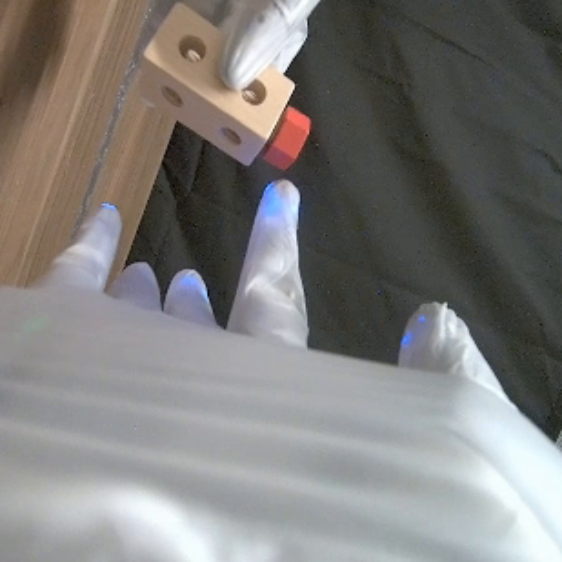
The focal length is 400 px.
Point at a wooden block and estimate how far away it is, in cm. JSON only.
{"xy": [228, 113], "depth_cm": 17.7}
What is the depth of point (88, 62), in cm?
32.7
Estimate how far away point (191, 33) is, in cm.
17.8
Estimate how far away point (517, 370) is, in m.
0.716
